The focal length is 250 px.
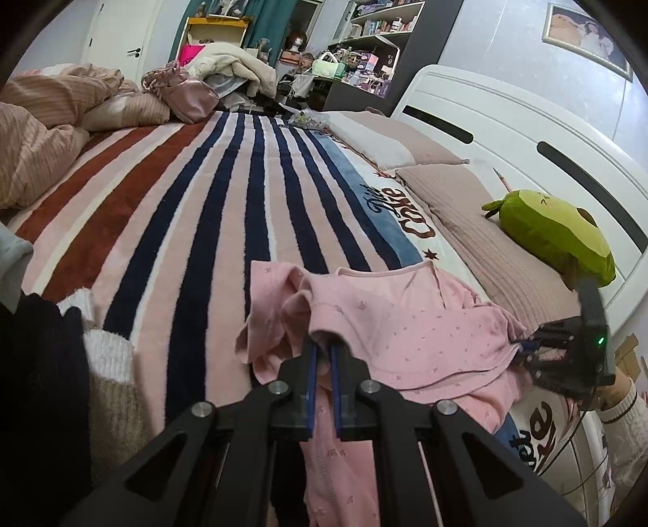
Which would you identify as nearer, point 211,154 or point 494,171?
point 211,154

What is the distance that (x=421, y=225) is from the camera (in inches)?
20.47

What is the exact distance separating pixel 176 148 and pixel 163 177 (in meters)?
0.18

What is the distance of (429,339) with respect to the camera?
23.7 centimetres

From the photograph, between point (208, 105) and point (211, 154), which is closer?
point (211, 154)

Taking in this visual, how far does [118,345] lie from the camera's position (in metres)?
0.13

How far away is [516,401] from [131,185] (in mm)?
656

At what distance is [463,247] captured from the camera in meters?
0.47

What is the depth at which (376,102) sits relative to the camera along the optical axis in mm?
1175

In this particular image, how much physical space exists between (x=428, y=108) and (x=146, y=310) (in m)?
1.38

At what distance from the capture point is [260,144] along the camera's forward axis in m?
0.63

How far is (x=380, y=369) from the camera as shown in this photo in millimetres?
194

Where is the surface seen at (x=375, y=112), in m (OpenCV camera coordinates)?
(0.301, -0.925, 1.179)

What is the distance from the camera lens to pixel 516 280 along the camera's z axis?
35.6 centimetres

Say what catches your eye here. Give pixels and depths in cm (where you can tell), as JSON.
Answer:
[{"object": "ribbed beige pillow", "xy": [477, 226], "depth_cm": 46.5}, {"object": "green avocado plush", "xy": [559, 234]}, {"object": "striped blanket", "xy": [210, 194], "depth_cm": 36.5}, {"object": "rumpled duvet", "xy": [44, 121]}, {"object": "white headboard", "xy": [527, 133]}, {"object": "small pink garment", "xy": [405, 328], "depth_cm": 24.0}]

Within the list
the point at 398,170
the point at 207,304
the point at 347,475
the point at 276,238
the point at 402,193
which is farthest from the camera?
the point at 398,170

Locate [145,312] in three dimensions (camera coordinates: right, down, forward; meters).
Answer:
(-0.163, 0.035, 0.184)

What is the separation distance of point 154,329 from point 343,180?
0.54 meters
